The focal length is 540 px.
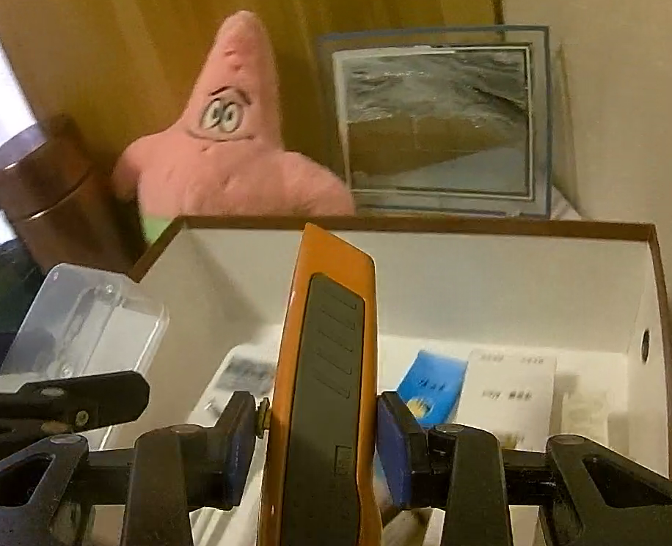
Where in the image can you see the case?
[82, 330]

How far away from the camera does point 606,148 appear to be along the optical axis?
0.409m

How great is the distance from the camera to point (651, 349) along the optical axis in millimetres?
271

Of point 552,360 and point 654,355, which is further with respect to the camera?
point 552,360

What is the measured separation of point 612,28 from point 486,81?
133 millimetres

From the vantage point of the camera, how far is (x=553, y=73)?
1.495 feet

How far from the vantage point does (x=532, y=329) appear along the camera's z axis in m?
0.369

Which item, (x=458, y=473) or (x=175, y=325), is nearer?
(x=458, y=473)

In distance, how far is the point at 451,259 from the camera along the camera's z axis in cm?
35.0

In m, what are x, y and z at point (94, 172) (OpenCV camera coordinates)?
(-0.228, -0.096, 0.478)

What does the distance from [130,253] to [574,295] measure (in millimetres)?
415

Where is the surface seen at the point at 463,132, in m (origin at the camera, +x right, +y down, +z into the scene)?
(0.116, -0.127, 0.476)

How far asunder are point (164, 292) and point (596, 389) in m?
0.320

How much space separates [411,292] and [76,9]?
1.336 feet

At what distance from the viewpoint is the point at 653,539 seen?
56mm

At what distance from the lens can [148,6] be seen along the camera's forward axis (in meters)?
0.458

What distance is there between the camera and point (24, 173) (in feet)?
1.422

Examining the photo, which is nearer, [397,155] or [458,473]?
[458,473]
